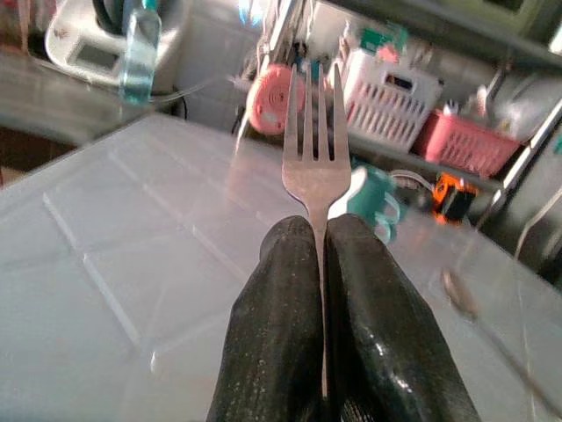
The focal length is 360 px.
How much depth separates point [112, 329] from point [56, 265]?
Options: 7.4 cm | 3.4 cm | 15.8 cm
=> 3.4 cm
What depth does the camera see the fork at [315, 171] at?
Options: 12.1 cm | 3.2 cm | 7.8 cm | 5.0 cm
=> 12.1 cm
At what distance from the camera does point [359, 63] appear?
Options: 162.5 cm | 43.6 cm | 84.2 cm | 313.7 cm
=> 84.2 cm
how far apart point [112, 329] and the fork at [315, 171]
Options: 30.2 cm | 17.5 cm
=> 17.5 cm
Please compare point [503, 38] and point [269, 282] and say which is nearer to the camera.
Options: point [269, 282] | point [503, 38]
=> point [269, 282]
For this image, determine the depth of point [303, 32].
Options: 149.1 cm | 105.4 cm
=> 105.4 cm
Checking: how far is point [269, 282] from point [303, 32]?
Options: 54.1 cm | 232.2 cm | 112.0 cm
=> 112.0 cm
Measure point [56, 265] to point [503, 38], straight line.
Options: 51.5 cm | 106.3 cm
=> 106.3 cm
